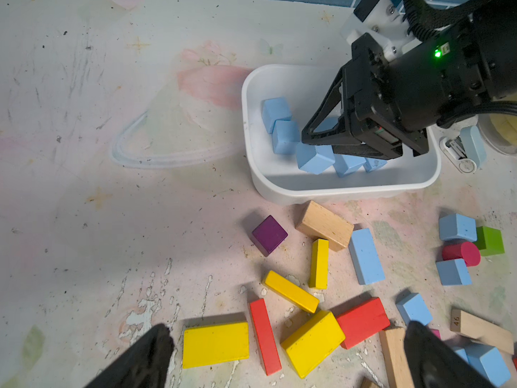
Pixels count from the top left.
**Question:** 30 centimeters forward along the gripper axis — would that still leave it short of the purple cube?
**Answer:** No.

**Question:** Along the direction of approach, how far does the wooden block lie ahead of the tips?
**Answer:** ~16.7 centimeters.

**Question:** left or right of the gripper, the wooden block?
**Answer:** Right.

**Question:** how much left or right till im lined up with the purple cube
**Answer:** Left by 1.9 centimeters.

